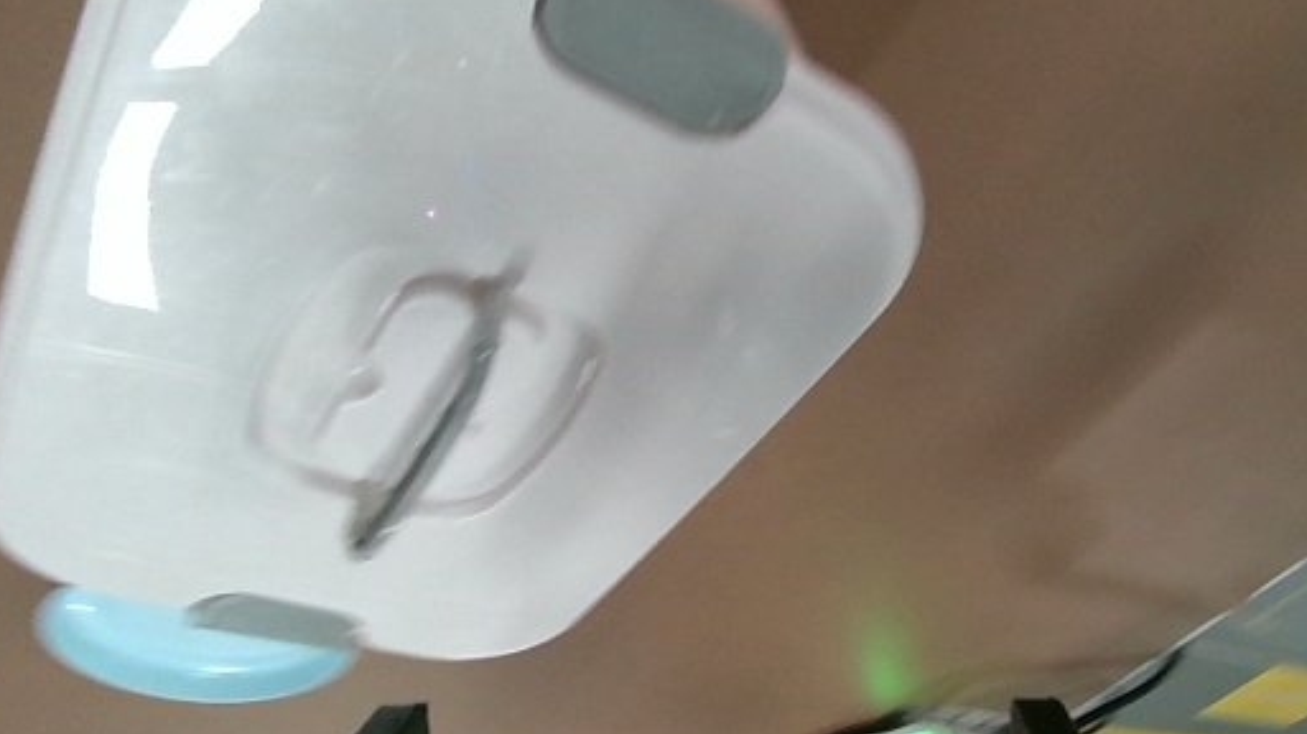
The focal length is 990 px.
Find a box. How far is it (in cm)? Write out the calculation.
Location: (449, 230)
Endpoints: (41, 150), (818, 378)
Size in pixels = sqrt((818 - 41)^2 + (378 - 150)^2) = 810 px
Real size ≈ 23.9 cm
Depth = focal length * real size / size in pixels = 990 * 23.9 / 810 = 29.2 cm
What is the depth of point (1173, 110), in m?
0.480
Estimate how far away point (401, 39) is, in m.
0.243
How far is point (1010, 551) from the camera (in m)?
0.759
